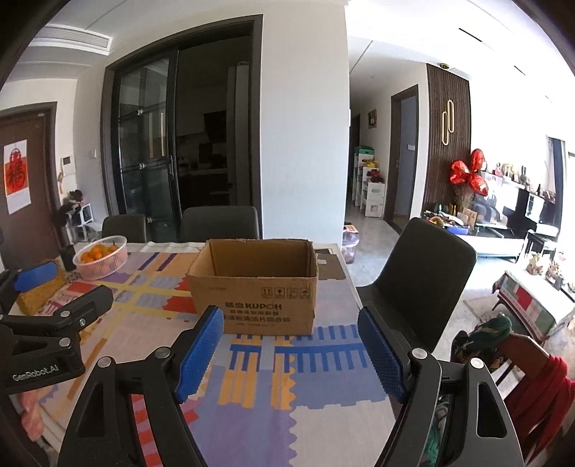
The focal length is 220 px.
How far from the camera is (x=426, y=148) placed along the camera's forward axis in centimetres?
197.4

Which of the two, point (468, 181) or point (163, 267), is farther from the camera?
point (468, 181)

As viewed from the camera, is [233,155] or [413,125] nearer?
[233,155]

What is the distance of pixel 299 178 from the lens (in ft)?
4.803

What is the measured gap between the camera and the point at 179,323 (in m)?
0.441

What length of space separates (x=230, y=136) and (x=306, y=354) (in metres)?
1.689

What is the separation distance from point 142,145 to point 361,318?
6.925ft

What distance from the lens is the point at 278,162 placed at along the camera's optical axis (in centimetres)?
141.8

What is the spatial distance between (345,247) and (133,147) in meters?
2.224

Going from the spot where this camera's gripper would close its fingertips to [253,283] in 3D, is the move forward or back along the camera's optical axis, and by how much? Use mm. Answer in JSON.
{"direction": "forward", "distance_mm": 231}

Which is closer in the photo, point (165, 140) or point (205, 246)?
point (205, 246)

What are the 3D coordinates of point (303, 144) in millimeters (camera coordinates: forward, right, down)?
(1361, 82, -686)

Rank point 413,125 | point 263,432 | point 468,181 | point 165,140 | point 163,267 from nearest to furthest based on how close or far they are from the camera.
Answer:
point 263,432 → point 163,267 → point 165,140 → point 468,181 → point 413,125

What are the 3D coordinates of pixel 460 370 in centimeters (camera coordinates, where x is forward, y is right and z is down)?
(6.3, 7.3, 5.3)

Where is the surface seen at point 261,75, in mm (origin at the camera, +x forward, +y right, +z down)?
(1144, -194, -1152)

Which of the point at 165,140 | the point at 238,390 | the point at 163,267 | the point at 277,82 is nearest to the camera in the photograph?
the point at 238,390

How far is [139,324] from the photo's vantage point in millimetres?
417

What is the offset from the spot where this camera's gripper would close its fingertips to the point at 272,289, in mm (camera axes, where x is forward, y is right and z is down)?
(236, -31, 34)

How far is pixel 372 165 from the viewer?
3619 mm

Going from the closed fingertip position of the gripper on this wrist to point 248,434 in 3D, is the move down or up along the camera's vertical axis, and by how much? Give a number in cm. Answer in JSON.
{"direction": "down", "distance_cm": 23.6}

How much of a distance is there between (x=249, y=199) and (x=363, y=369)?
152.3 cm

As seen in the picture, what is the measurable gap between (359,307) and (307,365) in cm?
20.6

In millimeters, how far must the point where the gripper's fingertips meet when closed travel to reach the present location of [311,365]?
292

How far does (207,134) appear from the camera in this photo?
10.500 feet

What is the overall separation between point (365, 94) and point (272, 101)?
3179mm

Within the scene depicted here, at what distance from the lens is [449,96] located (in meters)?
1.587

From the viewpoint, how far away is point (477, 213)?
6.805 ft
